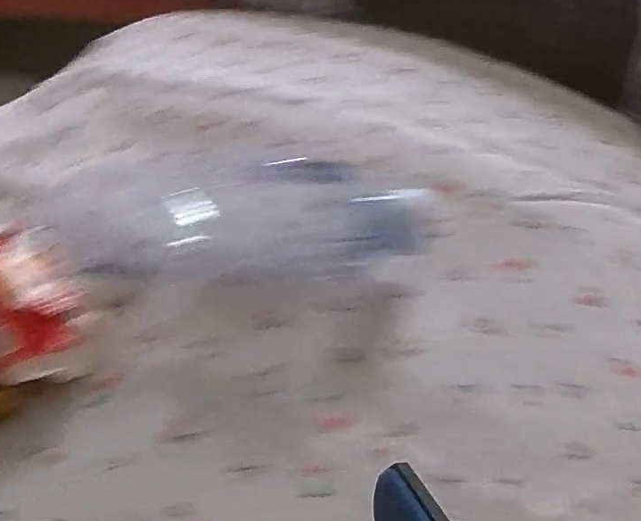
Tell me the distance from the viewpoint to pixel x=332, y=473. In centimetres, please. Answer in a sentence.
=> It's roughly 21 cm from the lens.
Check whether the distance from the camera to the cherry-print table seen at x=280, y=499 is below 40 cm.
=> Yes.
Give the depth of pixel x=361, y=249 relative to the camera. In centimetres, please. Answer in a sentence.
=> It's about 27 cm away.
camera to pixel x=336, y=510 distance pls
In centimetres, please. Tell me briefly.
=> Close to 20 cm.
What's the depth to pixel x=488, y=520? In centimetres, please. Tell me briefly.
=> 20 cm.
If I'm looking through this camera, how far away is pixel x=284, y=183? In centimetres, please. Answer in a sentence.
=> That's 32 cm.
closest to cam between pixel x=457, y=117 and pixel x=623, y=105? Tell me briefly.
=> Should be pixel x=457, y=117.
